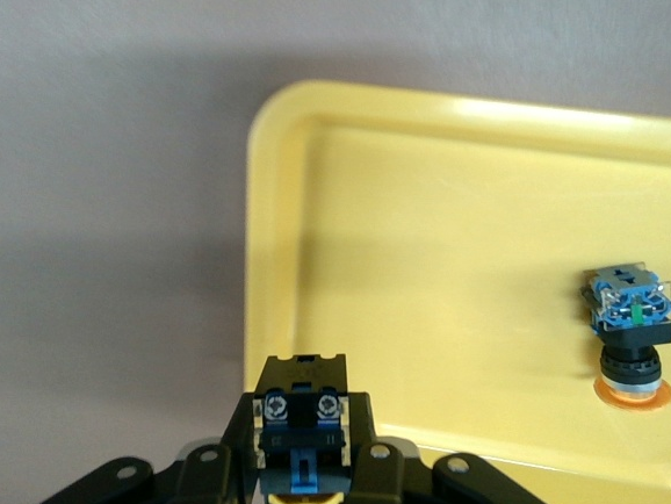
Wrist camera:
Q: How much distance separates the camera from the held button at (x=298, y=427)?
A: 129 mm.
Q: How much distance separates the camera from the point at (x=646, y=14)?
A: 206 mm.
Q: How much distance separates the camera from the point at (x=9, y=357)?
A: 343 mm.
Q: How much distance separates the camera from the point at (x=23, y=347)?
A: 337 mm.
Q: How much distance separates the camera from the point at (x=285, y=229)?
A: 257 mm.
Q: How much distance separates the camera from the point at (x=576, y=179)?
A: 239 mm.
